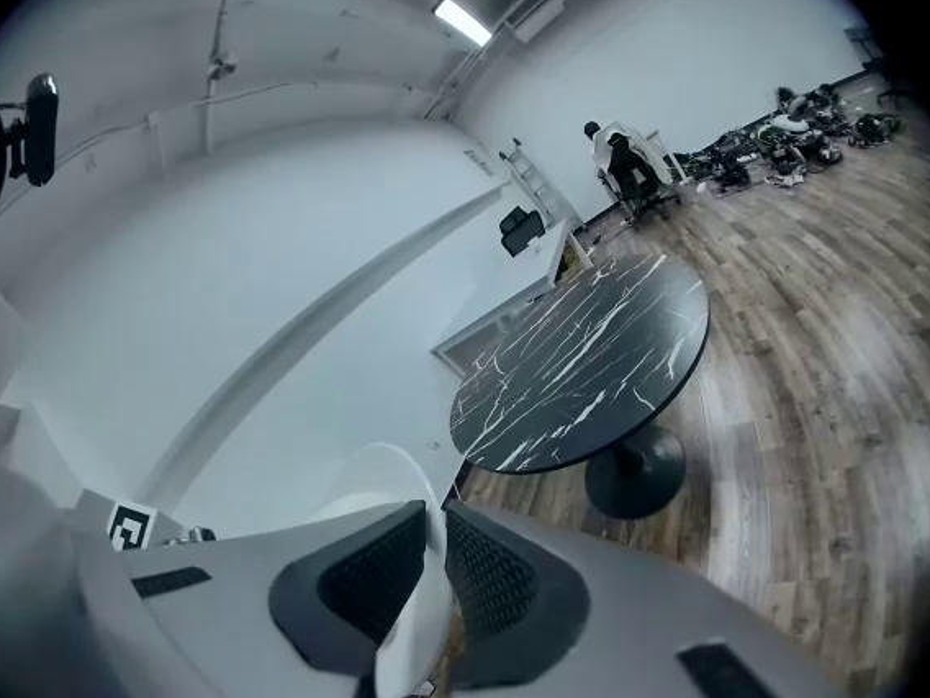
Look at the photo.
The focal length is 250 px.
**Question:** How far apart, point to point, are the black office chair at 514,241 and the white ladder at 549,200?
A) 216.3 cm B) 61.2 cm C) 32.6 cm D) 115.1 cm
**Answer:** A

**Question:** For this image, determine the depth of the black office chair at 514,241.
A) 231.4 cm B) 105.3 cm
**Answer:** A

